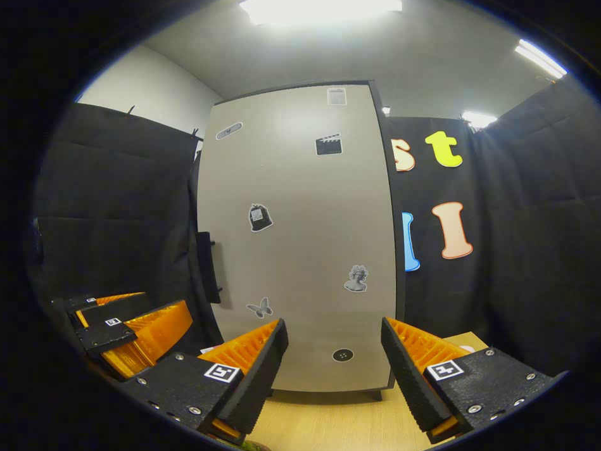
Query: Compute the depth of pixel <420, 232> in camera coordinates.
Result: About 32.4 inches.
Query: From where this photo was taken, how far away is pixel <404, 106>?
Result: About 45.2 inches.
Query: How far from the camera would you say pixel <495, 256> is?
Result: About 24.1 inches.
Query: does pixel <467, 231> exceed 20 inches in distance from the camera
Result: Yes.
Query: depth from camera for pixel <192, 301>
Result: About 33.0 inches.
